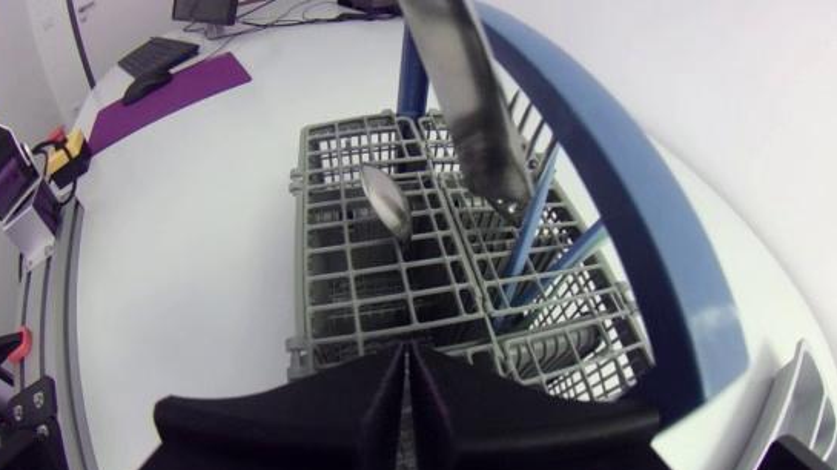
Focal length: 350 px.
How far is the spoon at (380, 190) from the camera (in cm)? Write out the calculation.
Real size: about 3.3 cm
Edge pixels: (363, 164), (409, 233)
Size in the image = sqrt((409 - 363)^2 + (233 - 164)^2) = 83 px
Depth = focal length * real size / size in the image = 350 * 3.3 / 83 = 13.9 cm
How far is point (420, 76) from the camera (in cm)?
19.8
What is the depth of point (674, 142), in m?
0.485
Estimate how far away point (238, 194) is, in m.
0.341
